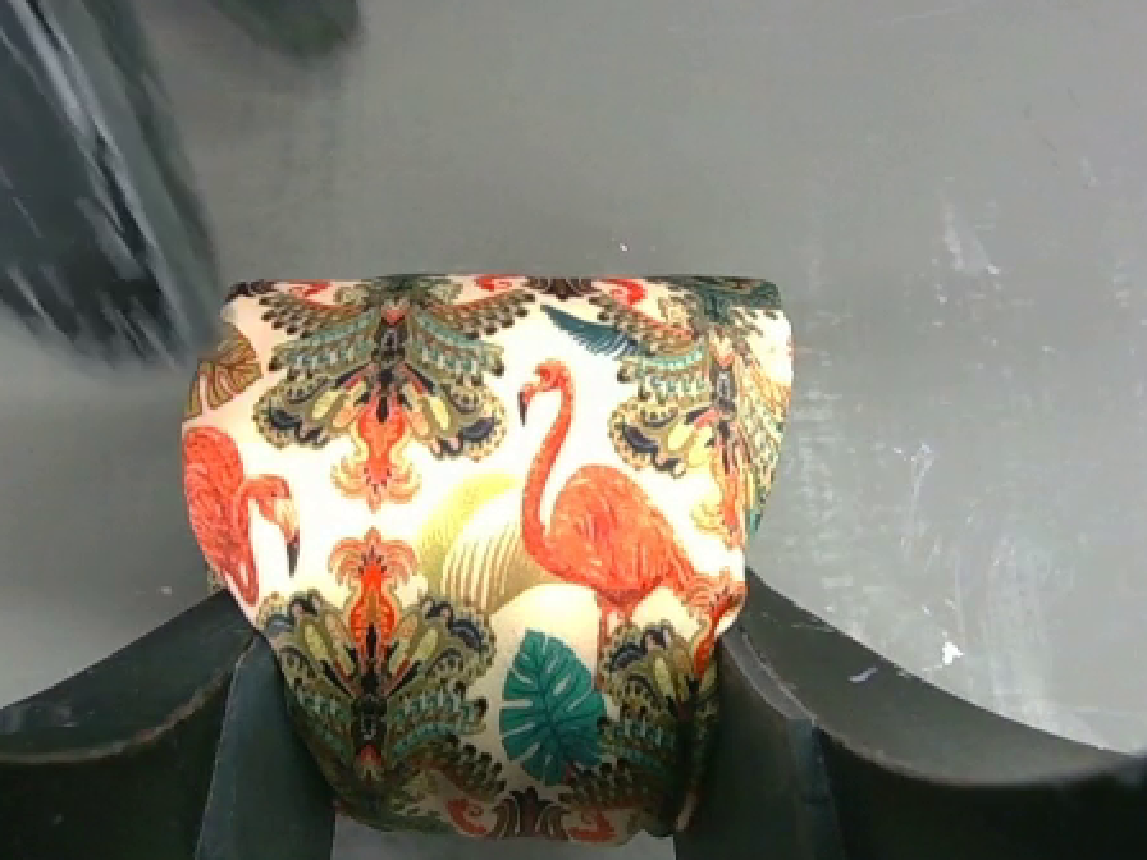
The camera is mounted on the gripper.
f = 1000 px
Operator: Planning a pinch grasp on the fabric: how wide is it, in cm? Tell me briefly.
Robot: Just about 5.4 cm.
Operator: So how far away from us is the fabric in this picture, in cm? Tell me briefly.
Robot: The depth is 9.7 cm.
